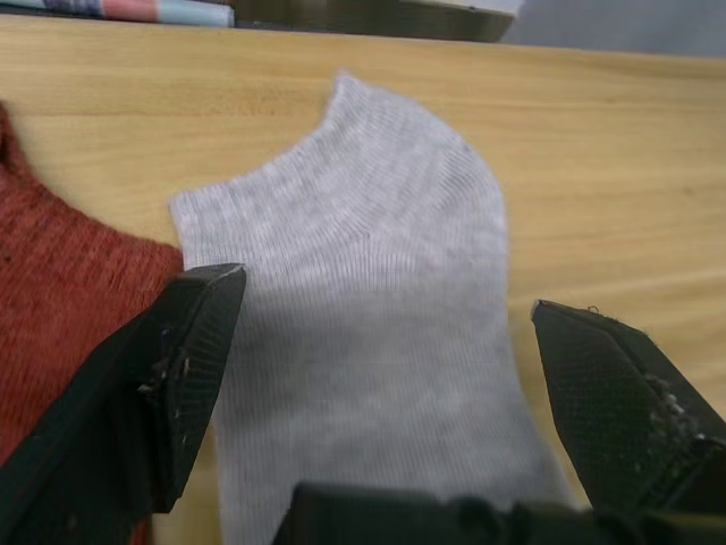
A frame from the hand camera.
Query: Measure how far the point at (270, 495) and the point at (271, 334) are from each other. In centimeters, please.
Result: 3.4 cm
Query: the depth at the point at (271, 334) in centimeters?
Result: 10.4 cm
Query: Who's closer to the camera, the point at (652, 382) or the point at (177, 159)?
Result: the point at (652, 382)
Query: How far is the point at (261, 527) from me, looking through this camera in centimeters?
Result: 8.9 cm
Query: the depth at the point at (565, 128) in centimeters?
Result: 15.6 cm
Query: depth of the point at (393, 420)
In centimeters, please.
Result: 10.0 cm
